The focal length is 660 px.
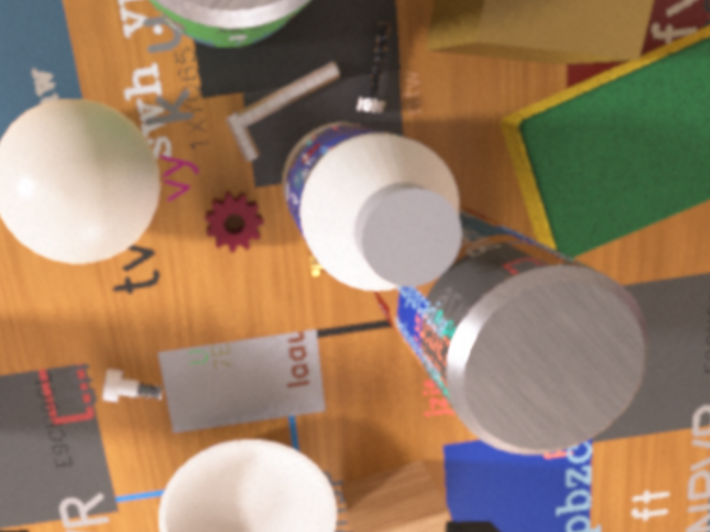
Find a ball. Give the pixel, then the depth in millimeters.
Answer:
(75,180), 229 millimeters

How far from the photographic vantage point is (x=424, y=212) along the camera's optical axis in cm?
20.2

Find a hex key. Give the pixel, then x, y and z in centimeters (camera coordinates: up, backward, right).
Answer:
(276, 103), at (7.2, -29.5, -3.7)

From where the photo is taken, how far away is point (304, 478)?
34.2 centimetres

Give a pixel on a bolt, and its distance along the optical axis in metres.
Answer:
[126,386], 0.310 metres

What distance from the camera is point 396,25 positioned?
0.997ft

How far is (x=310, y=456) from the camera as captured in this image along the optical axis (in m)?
0.35

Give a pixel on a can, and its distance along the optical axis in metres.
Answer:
(523, 339), 0.218 metres

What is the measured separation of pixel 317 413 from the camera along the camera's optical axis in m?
0.35

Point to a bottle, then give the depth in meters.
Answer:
(373, 206), 0.200 meters

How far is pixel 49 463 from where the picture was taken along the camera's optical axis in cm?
32.3

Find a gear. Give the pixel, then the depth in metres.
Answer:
[238, 233], 0.300 metres
